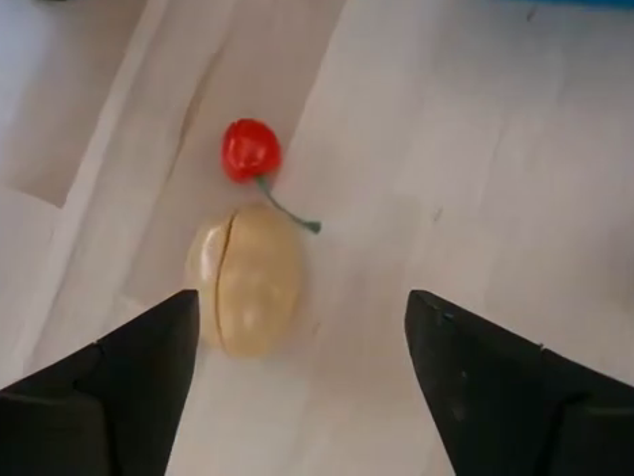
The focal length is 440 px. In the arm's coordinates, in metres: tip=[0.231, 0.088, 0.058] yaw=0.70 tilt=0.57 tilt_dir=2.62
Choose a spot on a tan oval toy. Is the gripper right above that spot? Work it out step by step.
Tan oval toy: at (244, 265)
Where the gripper would land: (327, 315)
Offset right in the image ~ -0.024 m
Offset up in the image ~ 0.016 m
Image right, in the arm's axes = (cos(yaw), sin(yaw)) = (cos(0.70), sin(0.70)) = (0.765, 0.644)
Image up, in the arm's axes = (-sin(yaw), cos(yaw)) = (-0.644, 0.765)
Move = offset right * image right + offset up * image up = -0.024 * (0.765, 0.644) + 0.016 * (-0.644, 0.765) = (-0.029, -0.003) m
Target = tip + move = (0.231, 0.088) + (-0.029, -0.003) = (0.202, 0.085) m
Length of the move = sqrt((-0.029)**2 + (-0.003)**2) = 0.029 m
Lined up (within 0.02 m)? 0.029 >= 0.02, so no
